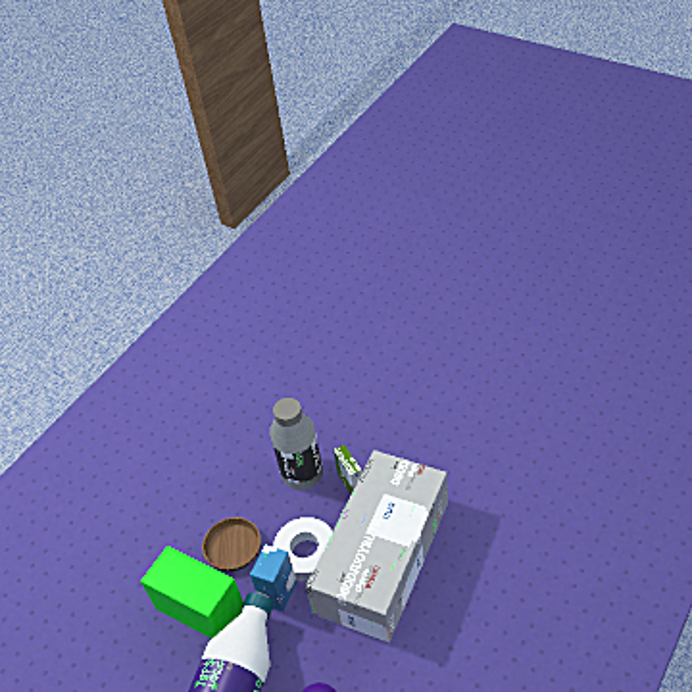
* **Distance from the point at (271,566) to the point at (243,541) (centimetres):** 10 cm
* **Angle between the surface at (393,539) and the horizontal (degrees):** 0°
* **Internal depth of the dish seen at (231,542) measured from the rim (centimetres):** 1 cm
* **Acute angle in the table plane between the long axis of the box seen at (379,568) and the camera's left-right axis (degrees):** 66°
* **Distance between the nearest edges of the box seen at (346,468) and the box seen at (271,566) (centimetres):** 12 cm
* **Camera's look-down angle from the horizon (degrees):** 48°
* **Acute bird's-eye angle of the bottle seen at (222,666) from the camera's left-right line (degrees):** 73°
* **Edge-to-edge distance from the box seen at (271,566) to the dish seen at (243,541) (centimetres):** 3 cm
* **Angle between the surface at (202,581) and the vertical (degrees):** 90°
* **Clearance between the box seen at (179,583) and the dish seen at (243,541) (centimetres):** 2 cm
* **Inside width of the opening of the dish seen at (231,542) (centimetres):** 6 cm
